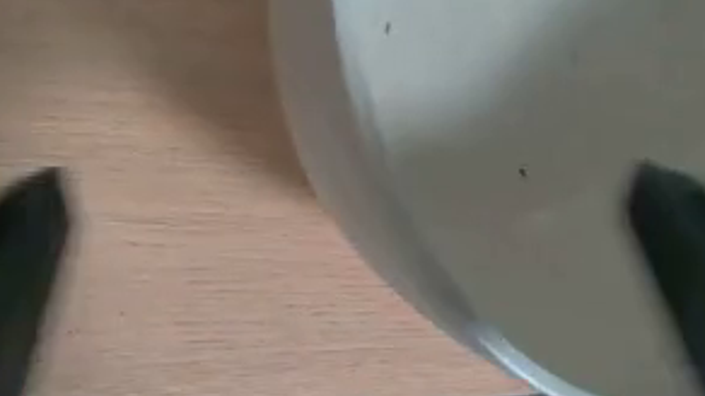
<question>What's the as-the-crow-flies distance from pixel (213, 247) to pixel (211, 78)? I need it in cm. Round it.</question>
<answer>3 cm</answer>
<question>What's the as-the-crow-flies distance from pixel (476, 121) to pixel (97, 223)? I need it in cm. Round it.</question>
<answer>9 cm</answer>
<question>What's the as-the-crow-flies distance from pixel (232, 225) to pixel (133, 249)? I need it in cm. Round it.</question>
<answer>2 cm</answer>
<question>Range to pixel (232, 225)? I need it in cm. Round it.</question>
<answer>16 cm</answer>
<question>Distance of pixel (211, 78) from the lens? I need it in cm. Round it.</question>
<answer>16 cm</answer>
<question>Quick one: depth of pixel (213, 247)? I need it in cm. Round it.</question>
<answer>16 cm</answer>
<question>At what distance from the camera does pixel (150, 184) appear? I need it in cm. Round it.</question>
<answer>15 cm</answer>
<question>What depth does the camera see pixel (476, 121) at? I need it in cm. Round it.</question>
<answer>19 cm</answer>
